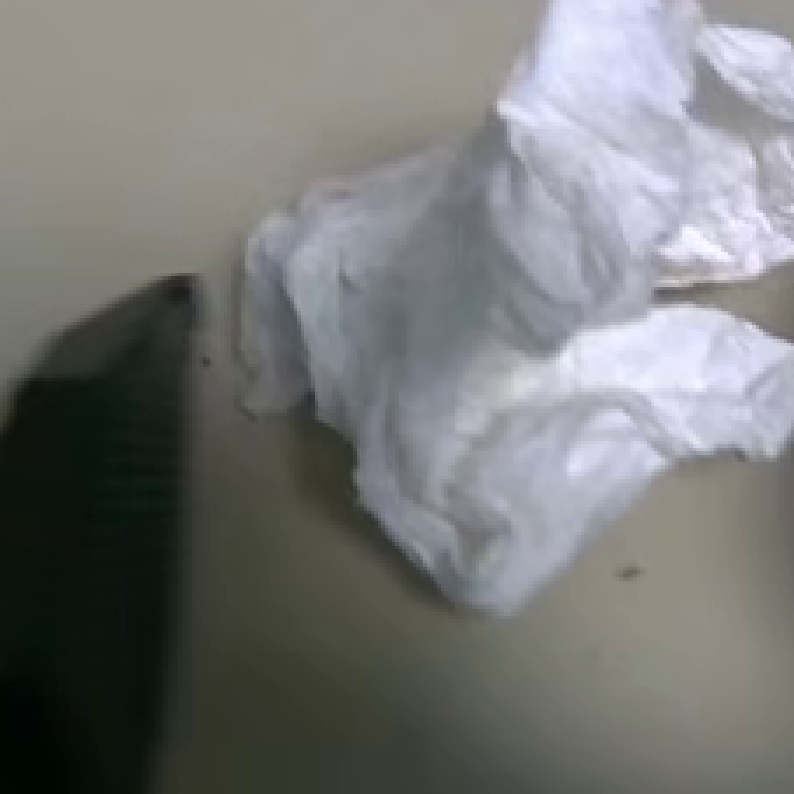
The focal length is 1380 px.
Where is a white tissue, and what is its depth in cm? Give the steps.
Pixel: (459, 299)
Edge pixels: (481, 130), (766, 457)
Size in the image = sqrt((766 - 481)^2 + (457 - 130)^2) = 434 px
Actual size ≈ 3.9 cm
Depth = focal length * actual size / size in the image = 1380 * 3.9 / 434 = 12.4 cm
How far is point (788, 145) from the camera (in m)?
0.133
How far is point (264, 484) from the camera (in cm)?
12.7
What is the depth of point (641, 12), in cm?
12.4
